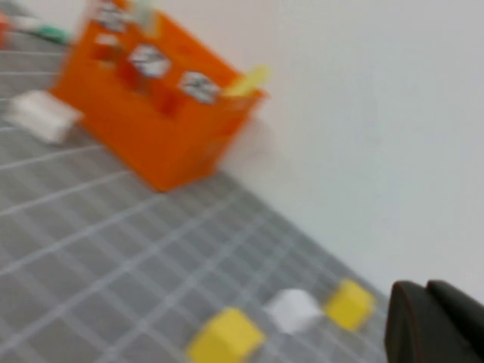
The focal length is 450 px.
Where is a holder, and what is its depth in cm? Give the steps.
Pixel: (159, 113)
Edges: (79, 39), (223, 151)
Apparent size = sqrt((223 - 79)^2 + (151 - 39)^2) = 182 px
Physical size: about 20.0 cm
Distance from the camera = focal length * physical size / apparent size = 450 * 20.0 / 182 = 49.5 cm
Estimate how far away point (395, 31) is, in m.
0.515
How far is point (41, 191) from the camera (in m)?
0.366
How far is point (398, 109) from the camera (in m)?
0.530
